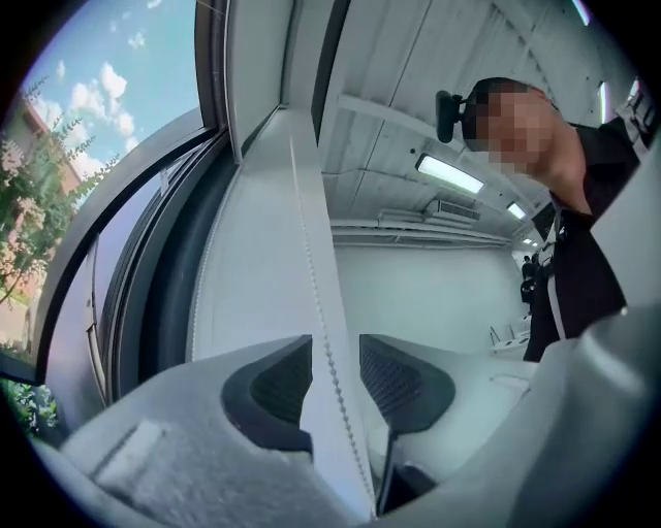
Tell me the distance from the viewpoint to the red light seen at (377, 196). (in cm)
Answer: There isn't a red light in this view.
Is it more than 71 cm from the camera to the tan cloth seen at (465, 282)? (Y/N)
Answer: The camera can't see the tan cloth from here.
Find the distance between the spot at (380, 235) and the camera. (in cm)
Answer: The depth is 222.6 cm.
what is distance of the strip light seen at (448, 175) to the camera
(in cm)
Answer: The camera is 130.3 cm from the strip light seen at (448, 175).
